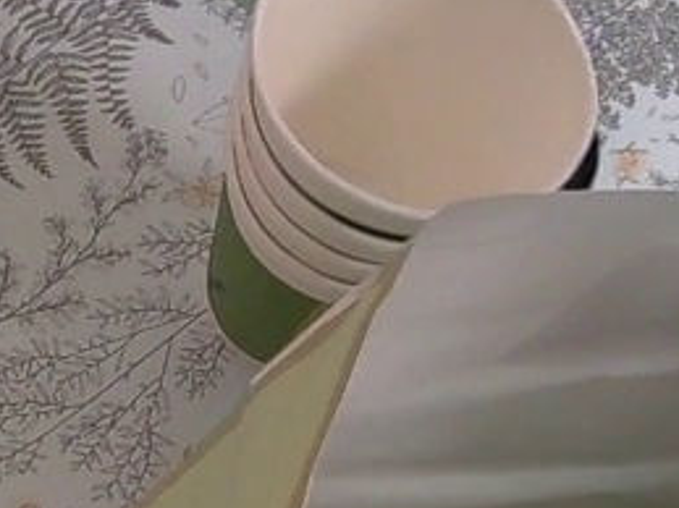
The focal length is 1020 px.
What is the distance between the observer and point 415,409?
0.659 feet

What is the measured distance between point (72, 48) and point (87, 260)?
96 mm

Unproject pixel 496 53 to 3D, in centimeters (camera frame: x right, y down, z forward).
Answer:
(4.2, -5.4, 29.8)

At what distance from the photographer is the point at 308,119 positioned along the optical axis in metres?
0.308

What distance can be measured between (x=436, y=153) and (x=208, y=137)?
131mm

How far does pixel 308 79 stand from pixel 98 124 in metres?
0.146

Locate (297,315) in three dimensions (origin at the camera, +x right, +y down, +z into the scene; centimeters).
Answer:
(-1.3, 1.9, 31.5)

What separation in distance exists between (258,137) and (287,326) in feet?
0.269

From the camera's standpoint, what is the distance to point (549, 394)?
192mm

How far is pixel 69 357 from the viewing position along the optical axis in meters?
0.366

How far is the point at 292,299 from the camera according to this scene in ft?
1.004

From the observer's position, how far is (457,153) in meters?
0.312

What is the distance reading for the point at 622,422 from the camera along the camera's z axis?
20.1 centimetres

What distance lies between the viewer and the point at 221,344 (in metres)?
0.385

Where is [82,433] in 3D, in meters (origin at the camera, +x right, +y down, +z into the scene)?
(-0.092, 0.064, 0.355)

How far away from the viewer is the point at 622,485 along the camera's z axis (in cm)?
22.7

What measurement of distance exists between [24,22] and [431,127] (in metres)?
0.194
